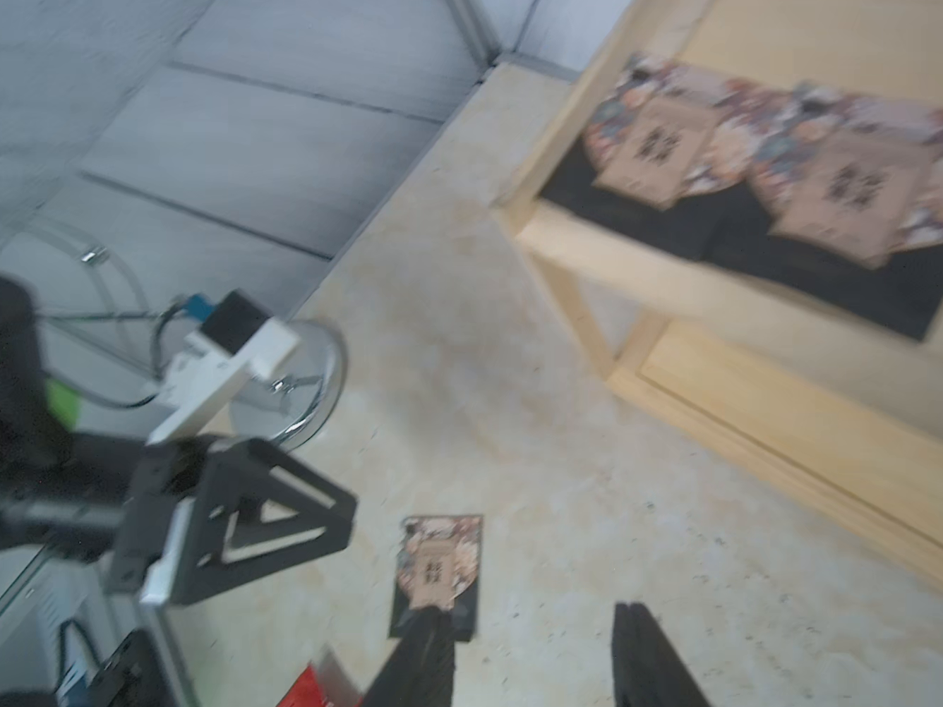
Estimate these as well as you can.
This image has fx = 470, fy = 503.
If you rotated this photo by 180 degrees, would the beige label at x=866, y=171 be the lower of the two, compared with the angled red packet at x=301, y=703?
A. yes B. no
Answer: A
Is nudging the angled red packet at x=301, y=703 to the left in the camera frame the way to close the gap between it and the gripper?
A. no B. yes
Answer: A
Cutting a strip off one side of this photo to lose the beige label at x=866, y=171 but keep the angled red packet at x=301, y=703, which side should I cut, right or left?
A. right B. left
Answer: A
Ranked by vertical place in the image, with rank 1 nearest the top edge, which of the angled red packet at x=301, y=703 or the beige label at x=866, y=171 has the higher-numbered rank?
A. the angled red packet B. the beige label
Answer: A
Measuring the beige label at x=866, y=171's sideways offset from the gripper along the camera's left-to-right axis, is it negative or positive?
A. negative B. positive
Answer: B
